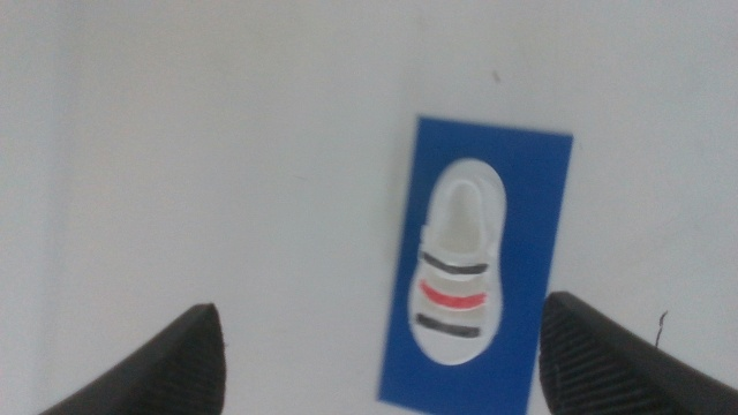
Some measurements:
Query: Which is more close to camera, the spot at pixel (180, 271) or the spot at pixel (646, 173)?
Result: The spot at pixel (646, 173).
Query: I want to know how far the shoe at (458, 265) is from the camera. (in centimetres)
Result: 31.6 centimetres.
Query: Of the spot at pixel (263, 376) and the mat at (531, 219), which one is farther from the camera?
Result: The spot at pixel (263, 376).
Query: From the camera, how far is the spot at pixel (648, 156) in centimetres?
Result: 31.2 centimetres.
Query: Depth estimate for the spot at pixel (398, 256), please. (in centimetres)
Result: 35.4 centimetres.
